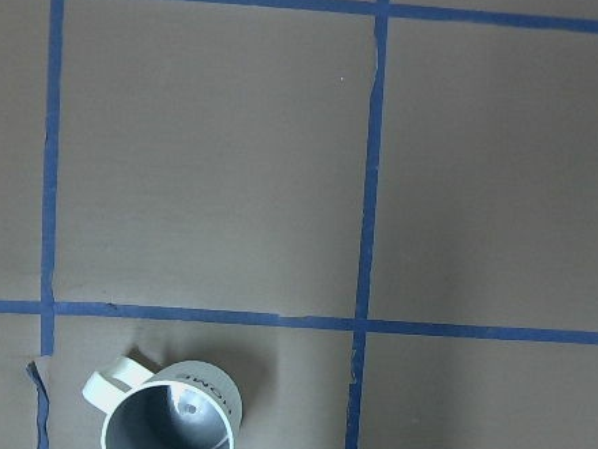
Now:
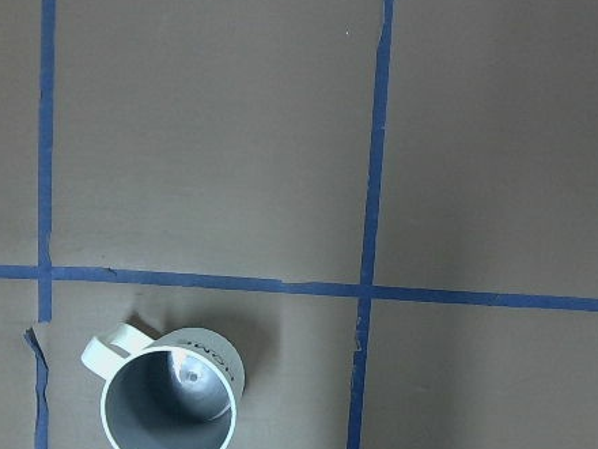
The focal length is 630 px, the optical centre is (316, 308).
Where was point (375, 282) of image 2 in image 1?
[370, 316]
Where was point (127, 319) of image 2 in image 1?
[127, 352]
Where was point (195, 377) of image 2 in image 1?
[193, 409]
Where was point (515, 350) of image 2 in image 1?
[507, 382]
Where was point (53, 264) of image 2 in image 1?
[56, 299]
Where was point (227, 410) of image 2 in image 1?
[225, 441]
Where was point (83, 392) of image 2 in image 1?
[84, 425]
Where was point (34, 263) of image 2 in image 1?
[37, 298]
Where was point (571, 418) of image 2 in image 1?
[563, 448]
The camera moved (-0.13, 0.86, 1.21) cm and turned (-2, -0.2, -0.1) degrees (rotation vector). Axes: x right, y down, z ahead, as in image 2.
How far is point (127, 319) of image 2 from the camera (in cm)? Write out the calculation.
Match in image 1: (127, 352)
Lens distortion: small
Without the rotation = (127, 352) rotated by (2, 0.2, 0.1) degrees = (130, 330)
Parallax in y = 330 − 319 = 11 px
Pixels from centre = 330 − 308 = 22 px
Depth = (focal length × move down − pixels from centre × move ahead) ÷ parallax = (630 × 0.86 − 22 × 1.21) ÷ 11 = (541.8 − 26.62) ÷ 11 = 515.18 ÷ 11 = 46.8 cm
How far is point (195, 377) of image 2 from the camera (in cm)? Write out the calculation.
Match in image 1: (193, 409)
Lens distortion: small
Without the rotation = (193, 409) rotated by (2, 0.2, 0.1) degrees = (196, 386)
Parallax in y = 386 − 377 = 9 px, too small to triangulate
Estimated depth ≈ 48.3 cm
